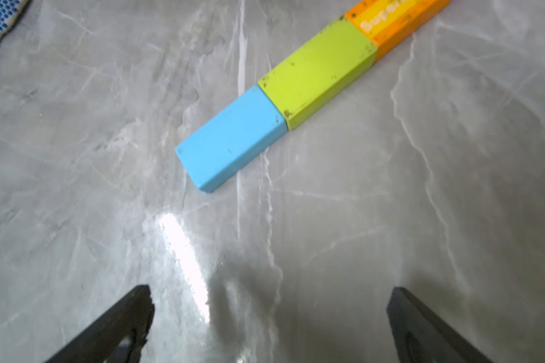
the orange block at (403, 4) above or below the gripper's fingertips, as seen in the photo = above
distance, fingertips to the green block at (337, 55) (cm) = 11.7
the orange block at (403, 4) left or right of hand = right
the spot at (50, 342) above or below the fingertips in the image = below
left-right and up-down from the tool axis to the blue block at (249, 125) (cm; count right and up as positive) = (-1.2, 4.8)
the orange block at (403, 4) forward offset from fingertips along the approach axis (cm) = 9.2
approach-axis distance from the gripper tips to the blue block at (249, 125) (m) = 0.062
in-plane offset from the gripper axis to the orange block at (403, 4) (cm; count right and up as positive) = (7.2, 10.3)
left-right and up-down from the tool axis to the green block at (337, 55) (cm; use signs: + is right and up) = (3.5, 7.9)
